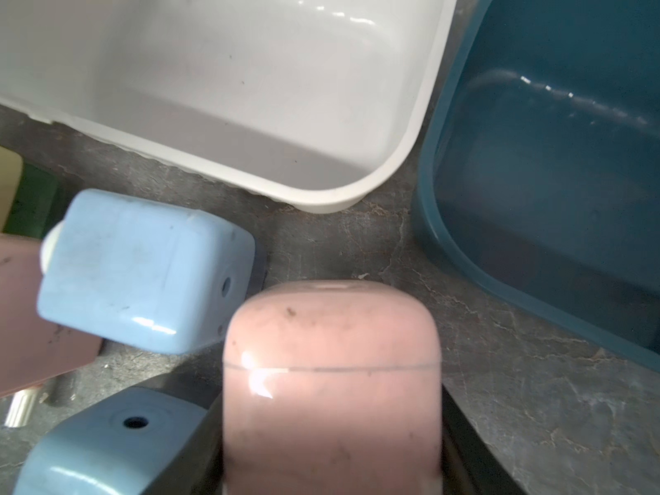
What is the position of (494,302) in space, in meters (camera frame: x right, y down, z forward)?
(0.104, 0.032, 0.175)

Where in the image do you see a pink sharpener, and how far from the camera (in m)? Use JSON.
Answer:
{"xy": [330, 339], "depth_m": 0.067}

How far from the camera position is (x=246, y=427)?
0.215 feet

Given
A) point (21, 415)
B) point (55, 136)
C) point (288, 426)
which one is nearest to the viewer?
point (288, 426)

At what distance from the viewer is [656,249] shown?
174 millimetres

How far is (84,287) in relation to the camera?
0.105m

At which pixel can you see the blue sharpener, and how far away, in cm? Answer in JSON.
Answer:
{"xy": [143, 274], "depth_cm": 10.5}

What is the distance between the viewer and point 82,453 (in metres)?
0.098

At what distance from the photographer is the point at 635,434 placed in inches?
6.44

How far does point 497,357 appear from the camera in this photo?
171mm

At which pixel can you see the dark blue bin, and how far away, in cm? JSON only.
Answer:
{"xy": [426, 193], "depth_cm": 11.7}

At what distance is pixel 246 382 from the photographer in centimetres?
6.6

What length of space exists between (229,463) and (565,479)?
0.657 feet

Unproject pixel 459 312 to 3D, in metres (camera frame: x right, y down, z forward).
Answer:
(0.082, 0.038, 0.175)

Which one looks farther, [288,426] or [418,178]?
[418,178]

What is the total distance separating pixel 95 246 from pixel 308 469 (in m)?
0.107

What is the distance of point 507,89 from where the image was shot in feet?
0.625

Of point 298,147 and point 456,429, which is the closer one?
point 456,429

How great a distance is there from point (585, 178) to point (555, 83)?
0.064 m
